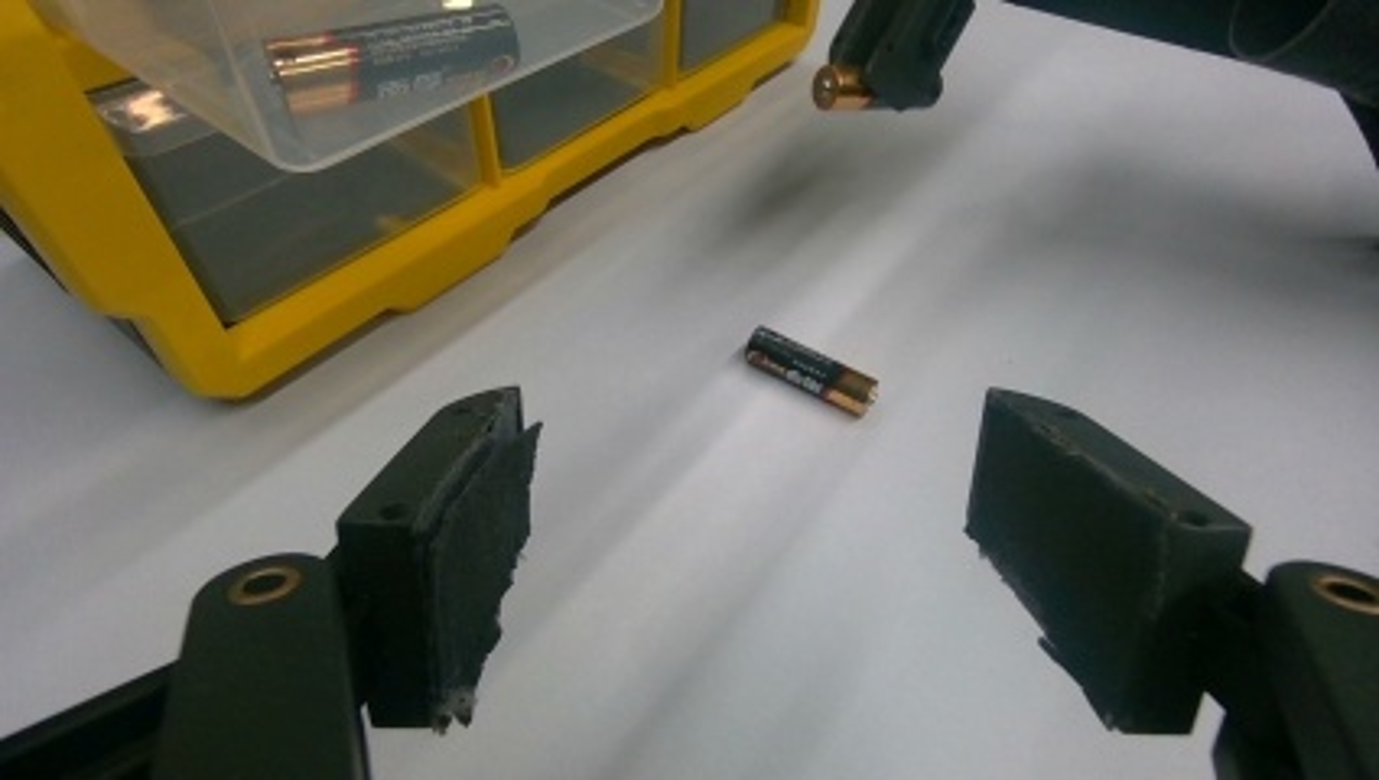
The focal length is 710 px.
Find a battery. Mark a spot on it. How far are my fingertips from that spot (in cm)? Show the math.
Where the fingertips would meet: at (753, 430), depth ≈ 11.2 cm
Battery: at (808, 368), depth ≈ 25.9 cm
Forward = object depth − fingertip depth = 25.9 − 11.2 = 14.7 cm
Right of the fingertips ≈ 3.4 cm
Down from the fingertips ≈ -1.4 cm
Total distance = √(forward² + right² + down²) = √(14.7² + 3.4² + (-1.4)²) = 15.2 cm
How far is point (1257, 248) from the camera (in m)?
0.345
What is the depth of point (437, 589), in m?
0.068
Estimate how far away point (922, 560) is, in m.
0.222
